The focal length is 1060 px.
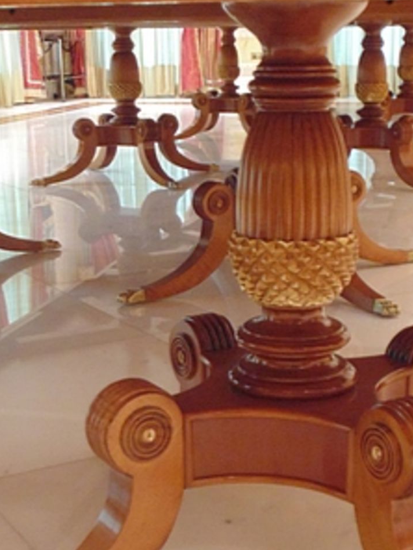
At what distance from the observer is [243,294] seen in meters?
2.29

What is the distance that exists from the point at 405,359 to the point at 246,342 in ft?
0.56

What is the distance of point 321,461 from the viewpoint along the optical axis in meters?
0.98

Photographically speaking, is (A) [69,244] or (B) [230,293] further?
(A) [69,244]

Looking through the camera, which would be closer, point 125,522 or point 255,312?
point 125,522

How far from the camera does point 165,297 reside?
2236 millimetres

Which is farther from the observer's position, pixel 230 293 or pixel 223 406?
pixel 230 293

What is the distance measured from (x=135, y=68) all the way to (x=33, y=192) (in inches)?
22.1

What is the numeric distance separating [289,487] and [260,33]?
18.8 inches

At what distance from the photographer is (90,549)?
963 millimetres

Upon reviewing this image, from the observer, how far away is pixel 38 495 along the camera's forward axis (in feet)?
4.19

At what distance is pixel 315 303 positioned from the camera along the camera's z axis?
1.05 m

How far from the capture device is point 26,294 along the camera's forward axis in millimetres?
2334

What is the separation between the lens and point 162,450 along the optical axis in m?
0.95

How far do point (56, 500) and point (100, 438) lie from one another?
0.37 metres

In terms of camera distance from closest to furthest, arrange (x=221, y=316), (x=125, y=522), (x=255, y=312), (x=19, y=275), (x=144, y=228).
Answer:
(x=125, y=522)
(x=221, y=316)
(x=255, y=312)
(x=19, y=275)
(x=144, y=228)

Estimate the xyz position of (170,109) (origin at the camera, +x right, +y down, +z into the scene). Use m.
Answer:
(-0.26, -1.19, 7.88)

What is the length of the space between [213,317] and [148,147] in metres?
2.63

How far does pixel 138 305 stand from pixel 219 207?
0.26m

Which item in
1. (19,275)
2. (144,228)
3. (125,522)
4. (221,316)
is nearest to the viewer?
(125,522)

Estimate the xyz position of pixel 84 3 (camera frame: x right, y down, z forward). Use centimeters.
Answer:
(-8, -18, 72)

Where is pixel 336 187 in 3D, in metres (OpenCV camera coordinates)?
(0.13, -0.08, 1.04)

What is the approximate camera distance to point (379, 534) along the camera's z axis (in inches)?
36.1
